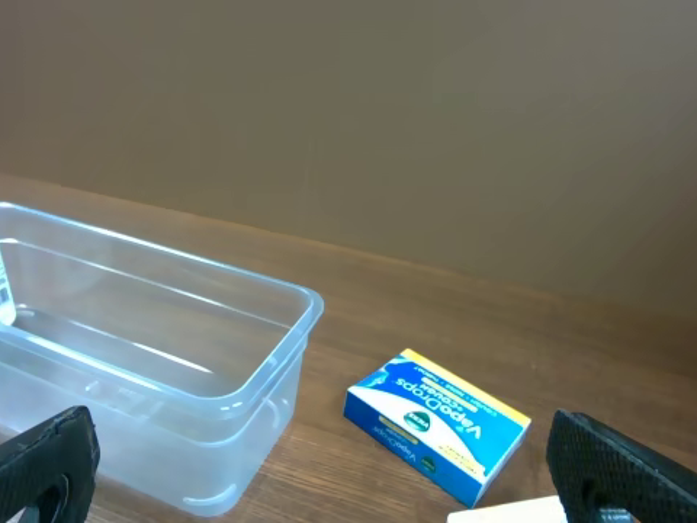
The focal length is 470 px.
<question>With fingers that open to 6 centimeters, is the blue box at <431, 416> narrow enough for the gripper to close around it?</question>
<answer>Nope.</answer>
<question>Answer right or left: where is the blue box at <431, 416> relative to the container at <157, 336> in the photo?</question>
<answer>right</answer>
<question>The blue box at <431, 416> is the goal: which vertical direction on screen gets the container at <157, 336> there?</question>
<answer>down</answer>
